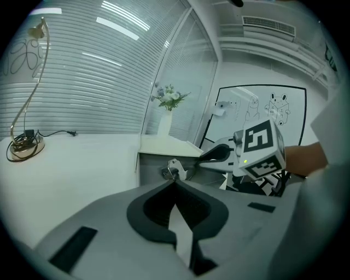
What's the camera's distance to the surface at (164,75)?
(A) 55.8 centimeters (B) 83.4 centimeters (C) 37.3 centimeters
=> (A)
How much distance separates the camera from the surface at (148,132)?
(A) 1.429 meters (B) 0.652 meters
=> (B)
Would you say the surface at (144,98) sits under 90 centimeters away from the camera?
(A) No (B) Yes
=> (B)
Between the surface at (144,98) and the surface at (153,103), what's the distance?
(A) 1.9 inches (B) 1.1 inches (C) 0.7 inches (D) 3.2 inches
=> (D)
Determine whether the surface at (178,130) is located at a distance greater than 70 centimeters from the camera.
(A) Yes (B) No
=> (A)
